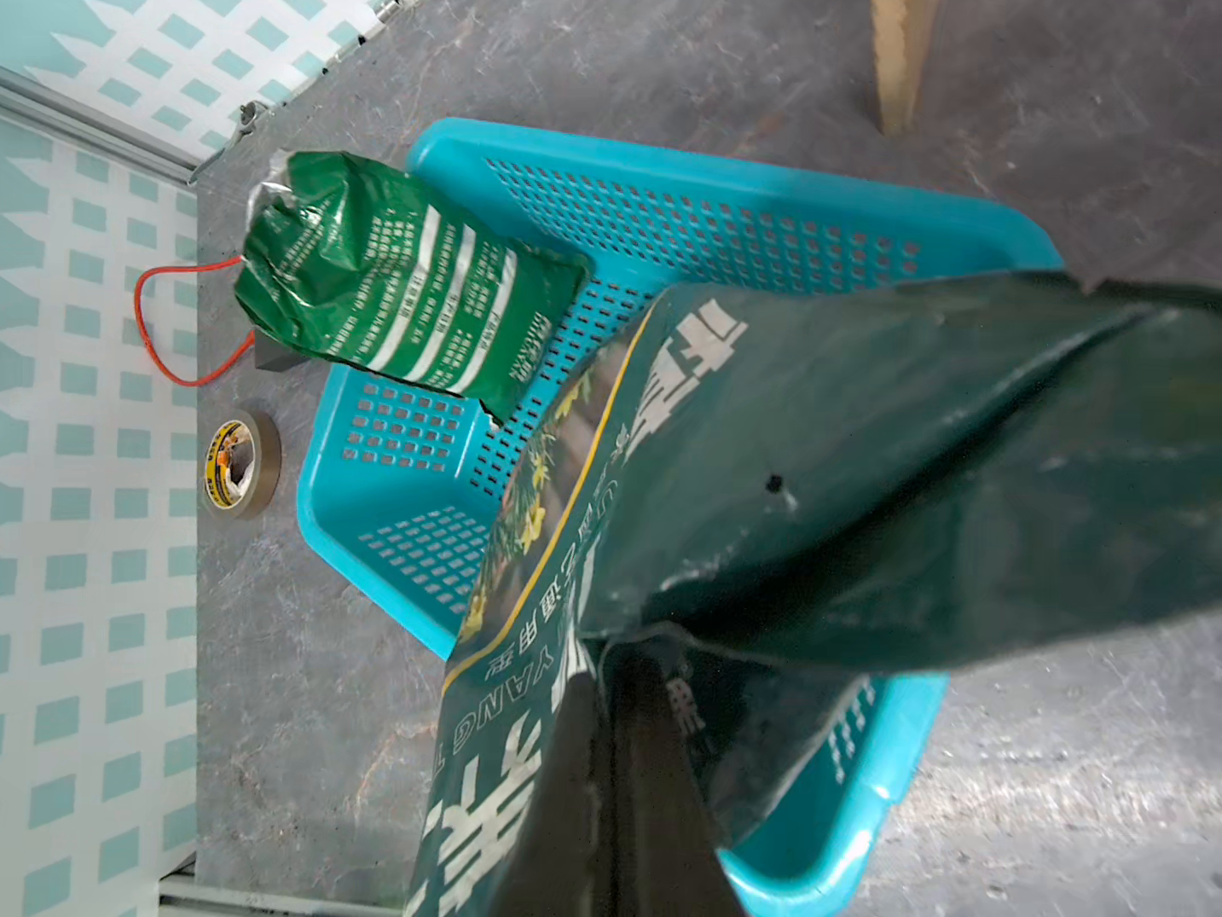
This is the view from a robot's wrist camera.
If the tape roll were pushed to the left in the image, would it end up nearer the photo's centre?
no

Suppose the picture is shown in a mirror. Does the tape roll then appear on the right?
yes

If someone blew on the shorter green bag at pixel (381, 282) from the side facing the middle of the photo, which way would it drift in the image, right or left?
left

